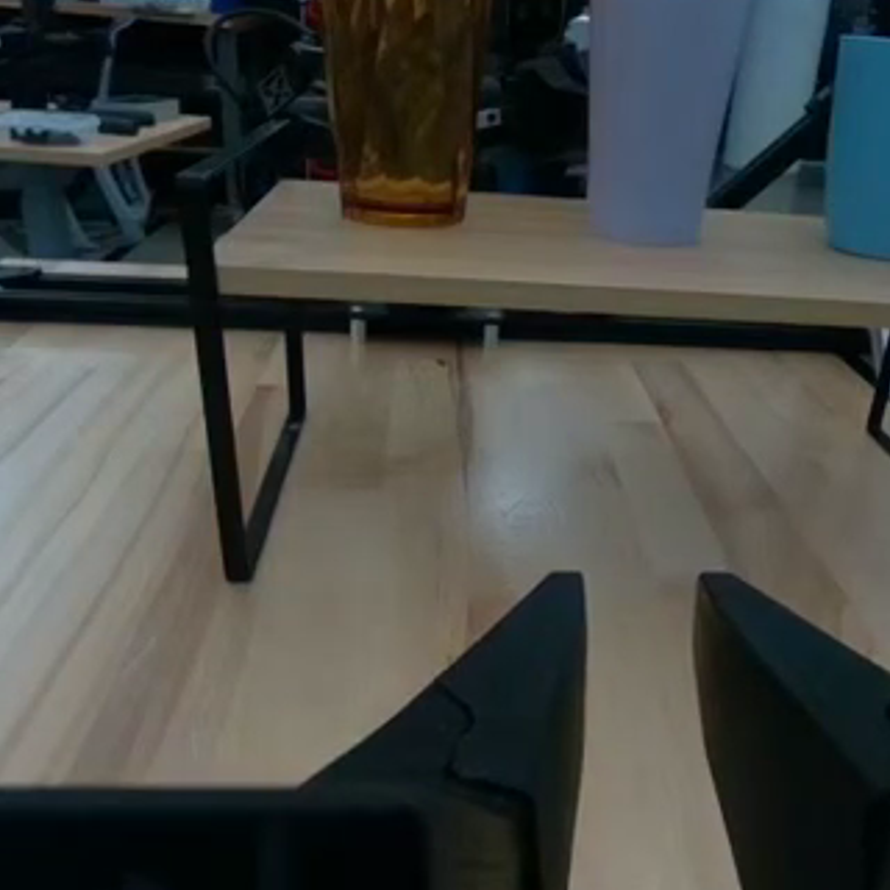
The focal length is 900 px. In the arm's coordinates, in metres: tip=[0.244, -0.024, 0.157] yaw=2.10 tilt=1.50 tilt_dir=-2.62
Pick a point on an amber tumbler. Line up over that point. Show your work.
Amber tumbler: pixel (404, 4)
Spot straight below the gripper: below the picture
Error right in the picture ~ -0.096 m
Error up in the picture ~ 0.377 m
Picture right, in the arm's axes = (cos(yaw), sin(yaw)) = (cos(2.10), sin(2.10)) = (-0.505, 0.863)
Picture up, in the arm's axes = (-sin(yaw), cos(yaw)) = (-0.863, -0.505)
Move = error right * picture right + error up * picture up = -0.096 * (-0.505, 0.863) + 0.377 * (-0.863, -0.505) = (-0.277, -0.273) m
Goal = tip + move = (0.244, -0.024) + (-0.277, -0.273) = (-0.033, -0.297) m
Length of the move = sqrt((-0.277)**2 + (-0.273)**2) = 0.389 m
Lined up before moving (within 0.02 m)? 0.389 >= 0.02, so no
